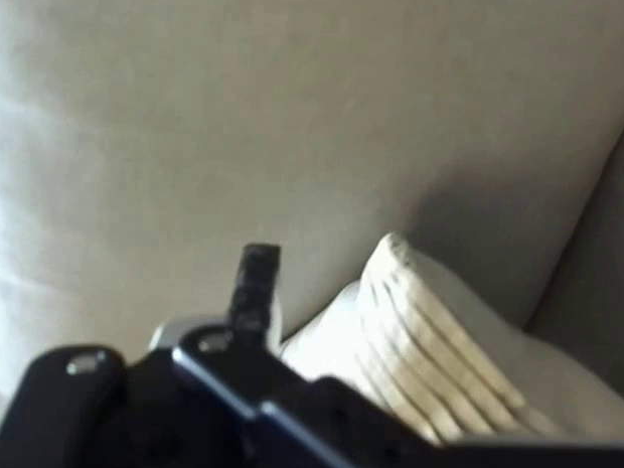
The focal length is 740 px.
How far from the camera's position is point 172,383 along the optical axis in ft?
0.38

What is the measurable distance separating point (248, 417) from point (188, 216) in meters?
0.33

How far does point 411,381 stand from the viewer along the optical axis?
396 millimetres

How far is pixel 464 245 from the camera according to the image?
491 mm

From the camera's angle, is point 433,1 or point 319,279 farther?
point 319,279

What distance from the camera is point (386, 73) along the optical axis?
376mm

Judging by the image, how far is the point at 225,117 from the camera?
0.38 m

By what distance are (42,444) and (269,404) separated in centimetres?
2.8

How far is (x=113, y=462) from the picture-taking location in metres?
0.11

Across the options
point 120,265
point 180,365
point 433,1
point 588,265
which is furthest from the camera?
point 588,265

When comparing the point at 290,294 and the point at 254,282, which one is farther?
the point at 290,294

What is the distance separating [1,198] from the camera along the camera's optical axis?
0.43 meters

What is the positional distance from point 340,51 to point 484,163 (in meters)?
0.13

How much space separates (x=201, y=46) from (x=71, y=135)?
0.09 meters

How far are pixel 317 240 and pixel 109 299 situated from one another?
137 mm

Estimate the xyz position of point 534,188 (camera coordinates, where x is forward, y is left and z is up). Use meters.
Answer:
(0.482, -0.147, 0.030)

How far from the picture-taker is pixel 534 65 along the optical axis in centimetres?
40.0

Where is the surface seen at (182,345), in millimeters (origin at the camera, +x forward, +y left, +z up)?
(116, 20, -17)

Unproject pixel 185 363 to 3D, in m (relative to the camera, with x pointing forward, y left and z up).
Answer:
(0.112, 0.019, -0.019)

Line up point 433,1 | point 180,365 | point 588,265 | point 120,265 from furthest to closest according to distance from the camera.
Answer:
point 588,265 → point 120,265 → point 433,1 → point 180,365

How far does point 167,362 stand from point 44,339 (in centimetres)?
41.4

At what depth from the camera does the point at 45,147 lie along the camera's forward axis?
1.315ft

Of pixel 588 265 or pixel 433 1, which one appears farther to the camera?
pixel 588 265
